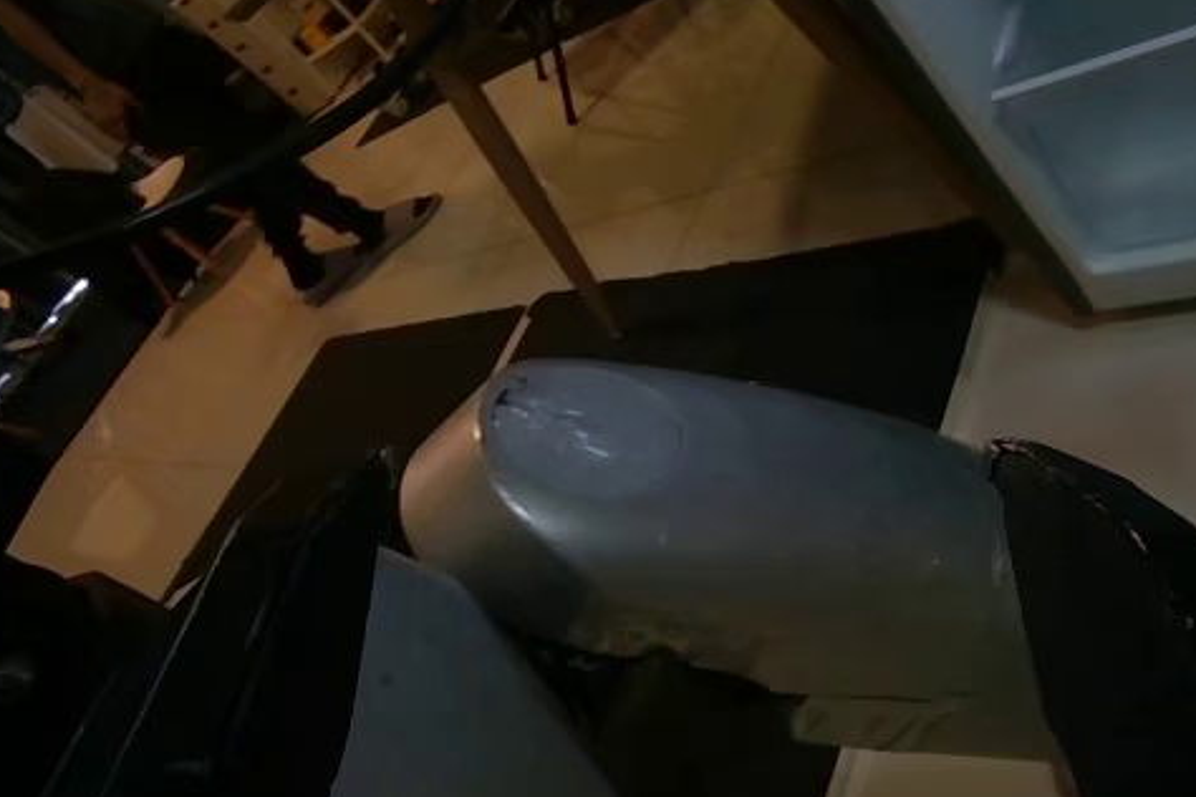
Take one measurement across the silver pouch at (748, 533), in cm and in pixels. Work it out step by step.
Physical size ≈ 8.4 cm
Opposite edges: (712, 668), (787, 391)
Size in the image = √((787 - 712)² + (668 - 391)²) = 287 px
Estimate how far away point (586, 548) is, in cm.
25.3
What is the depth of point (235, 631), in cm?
7.6
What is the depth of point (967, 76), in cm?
79.7
